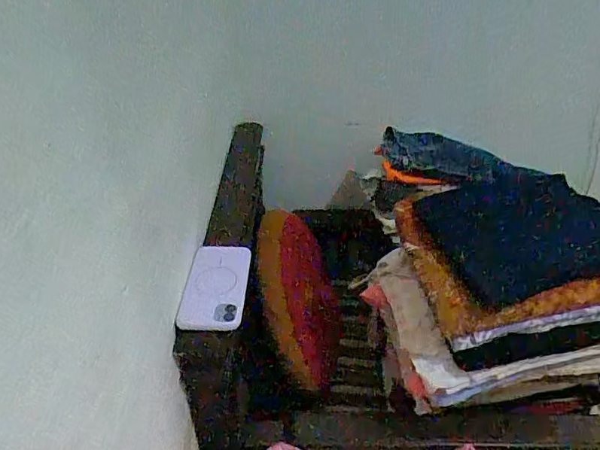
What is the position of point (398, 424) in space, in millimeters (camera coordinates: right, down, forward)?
(159, 321, 743)

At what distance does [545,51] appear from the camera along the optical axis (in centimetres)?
46.4

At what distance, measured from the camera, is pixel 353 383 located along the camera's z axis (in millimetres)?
760

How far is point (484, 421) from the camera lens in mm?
737

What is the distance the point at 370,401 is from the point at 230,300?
13.06 inches

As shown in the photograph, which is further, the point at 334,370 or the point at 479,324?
the point at 334,370

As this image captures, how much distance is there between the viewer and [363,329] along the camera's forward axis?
75.6cm

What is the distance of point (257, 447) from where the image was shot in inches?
27.76

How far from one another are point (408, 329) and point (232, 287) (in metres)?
0.263

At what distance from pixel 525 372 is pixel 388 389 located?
212 millimetres

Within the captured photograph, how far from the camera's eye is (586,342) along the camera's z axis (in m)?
0.629

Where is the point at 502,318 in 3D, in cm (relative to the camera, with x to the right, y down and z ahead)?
(25.8, 11.9, 58.7)

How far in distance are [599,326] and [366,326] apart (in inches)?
12.77

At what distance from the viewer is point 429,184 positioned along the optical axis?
0.847 metres

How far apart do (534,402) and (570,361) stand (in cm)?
12.0

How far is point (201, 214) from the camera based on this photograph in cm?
75.9

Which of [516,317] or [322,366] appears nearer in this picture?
[516,317]

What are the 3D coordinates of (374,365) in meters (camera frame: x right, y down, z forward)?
(0.122, 0.231, 0.759)

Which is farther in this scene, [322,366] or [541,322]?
[322,366]

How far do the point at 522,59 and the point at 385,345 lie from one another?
0.477 meters

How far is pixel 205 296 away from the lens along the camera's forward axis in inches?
22.48
